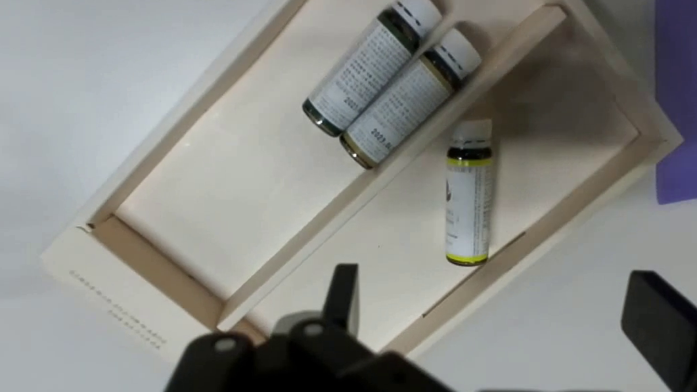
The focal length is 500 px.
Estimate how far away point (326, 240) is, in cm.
27.4
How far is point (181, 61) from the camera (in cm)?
25.5
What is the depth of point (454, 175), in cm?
26.7
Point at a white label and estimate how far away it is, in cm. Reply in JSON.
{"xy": [364, 72], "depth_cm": 23.9}
